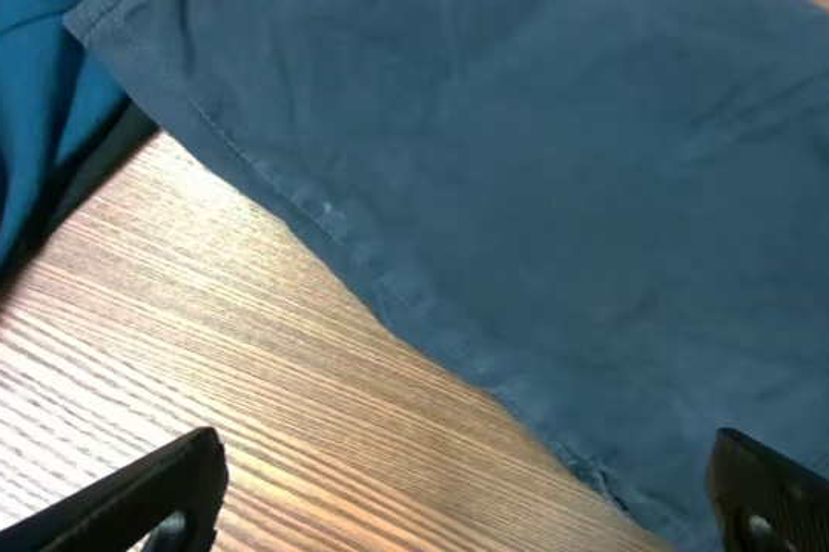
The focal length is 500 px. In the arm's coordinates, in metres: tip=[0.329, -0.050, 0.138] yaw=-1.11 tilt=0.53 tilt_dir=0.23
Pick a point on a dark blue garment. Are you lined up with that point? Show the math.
Dark blue garment: pixel (620, 190)
Where the gripper would land: (428, 362)
Error right in the image ≈ 0.094 m
Error up in the image ≈ 0.086 m
Image right, in the arm's axes = (cos(yaw), sin(yaw)) = (cos(-1.11), sin(-1.11)) = (0.445, -0.896)
Image up, in the arm's axes = (-sin(yaw), cos(yaw)) = (0.896, 0.445)
Move = error right × image right + error up × image up = 0.094 × (0.445, -0.896) + 0.086 × (0.896, 0.445) = (0.119, -0.046) m
Target = tip + move = (0.329, -0.050) + (0.119, -0.046) = (0.448, -0.096) m
Distance to move = √(0.119² + (-0.046)²) = 0.128 m
Lined up (within 0.02 m)? 0.128 ≥ 0.02, so no
